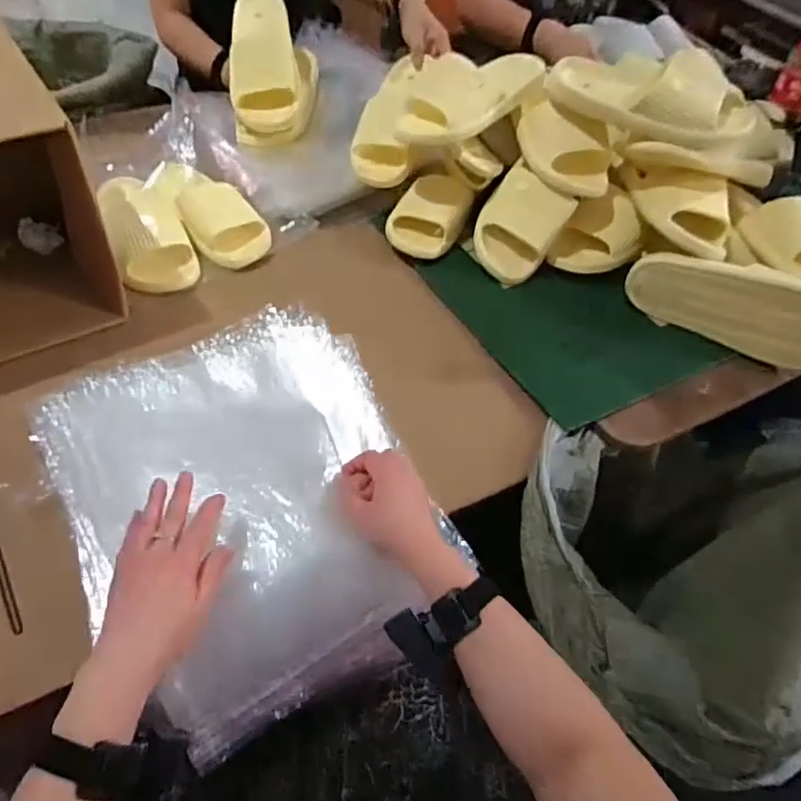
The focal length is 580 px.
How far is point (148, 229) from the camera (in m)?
0.77
